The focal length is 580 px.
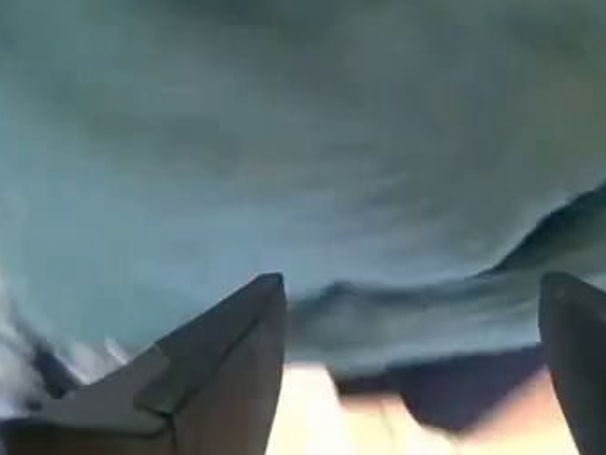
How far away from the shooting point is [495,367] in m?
0.21

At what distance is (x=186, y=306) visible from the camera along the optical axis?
18.3 cm

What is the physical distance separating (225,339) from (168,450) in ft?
0.07

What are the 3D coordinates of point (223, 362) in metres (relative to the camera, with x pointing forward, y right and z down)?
(0.071, -0.009, 0.016)

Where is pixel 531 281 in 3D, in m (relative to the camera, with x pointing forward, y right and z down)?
(0.155, 0.063, 0.015)

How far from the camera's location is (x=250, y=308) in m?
0.09

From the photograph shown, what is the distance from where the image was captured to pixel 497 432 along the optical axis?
0.22m

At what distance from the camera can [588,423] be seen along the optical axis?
88 mm

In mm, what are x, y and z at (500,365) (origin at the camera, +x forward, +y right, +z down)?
(213, 74, 52)

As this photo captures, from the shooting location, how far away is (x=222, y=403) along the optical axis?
0.07 metres

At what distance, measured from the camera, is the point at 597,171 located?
0.14 m

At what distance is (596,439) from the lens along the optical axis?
0.284 feet

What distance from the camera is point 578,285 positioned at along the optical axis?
0.09m
